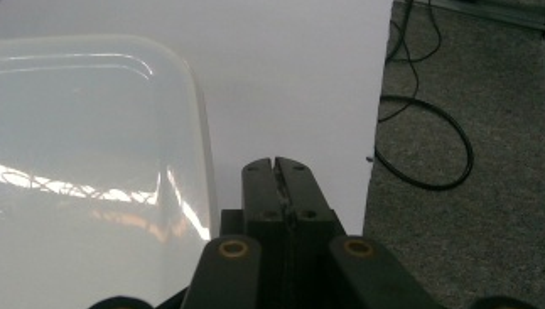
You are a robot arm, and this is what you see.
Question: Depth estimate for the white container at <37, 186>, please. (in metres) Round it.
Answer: 0.16 meters

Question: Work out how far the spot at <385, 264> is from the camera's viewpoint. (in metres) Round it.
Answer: 0.07 meters

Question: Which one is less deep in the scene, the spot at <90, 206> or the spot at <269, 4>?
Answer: the spot at <90, 206>

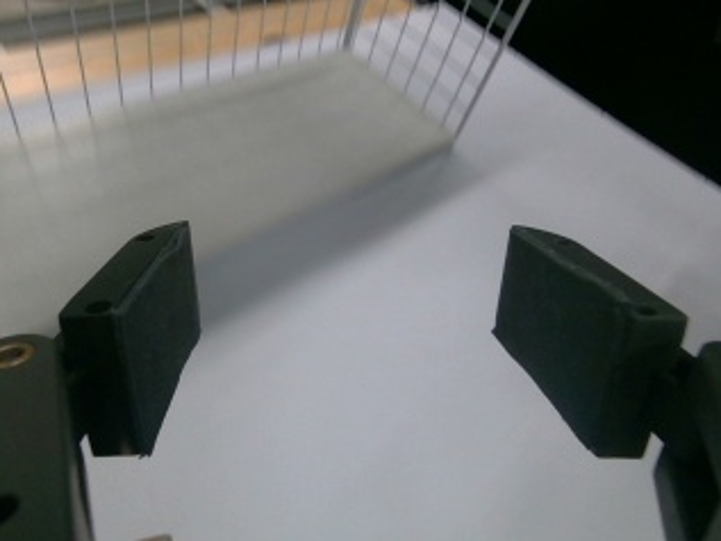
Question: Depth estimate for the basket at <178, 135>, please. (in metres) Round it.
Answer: 0.35 meters

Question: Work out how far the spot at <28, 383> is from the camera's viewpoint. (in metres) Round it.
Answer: 0.06 meters

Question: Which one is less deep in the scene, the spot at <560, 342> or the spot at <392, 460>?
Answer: the spot at <560, 342>

